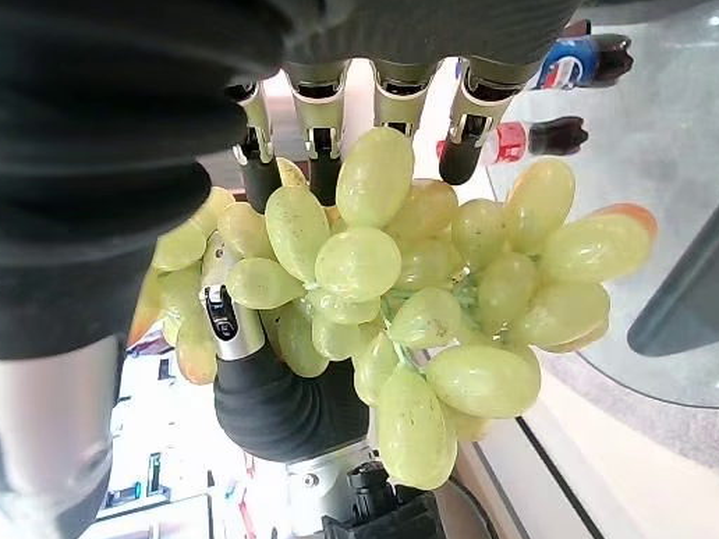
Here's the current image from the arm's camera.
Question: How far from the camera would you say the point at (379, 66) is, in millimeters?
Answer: 126

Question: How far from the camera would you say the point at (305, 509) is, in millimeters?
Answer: 178

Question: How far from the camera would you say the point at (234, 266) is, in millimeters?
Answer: 139

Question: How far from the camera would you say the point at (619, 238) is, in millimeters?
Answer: 111

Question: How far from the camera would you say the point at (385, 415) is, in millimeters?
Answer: 118

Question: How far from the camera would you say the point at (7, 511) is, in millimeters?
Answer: 70

